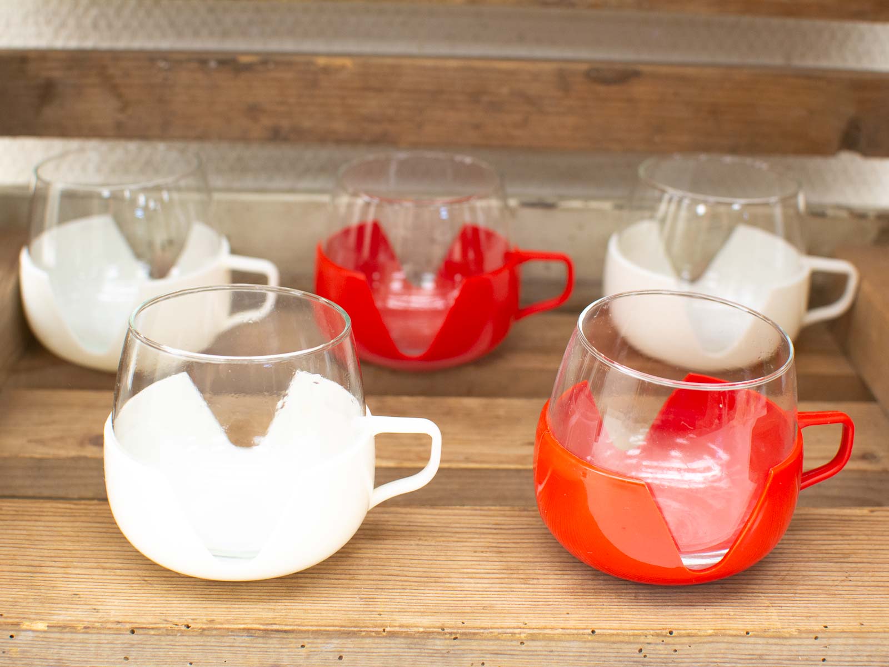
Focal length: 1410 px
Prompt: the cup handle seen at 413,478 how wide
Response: Around 2.6 cm.

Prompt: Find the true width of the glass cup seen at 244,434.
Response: Around 9.9 cm.

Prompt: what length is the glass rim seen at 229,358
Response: Around 7.3 cm.

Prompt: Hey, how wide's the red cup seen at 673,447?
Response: Around 10.0 cm.

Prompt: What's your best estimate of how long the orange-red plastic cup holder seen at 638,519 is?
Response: Around 10.0 cm.

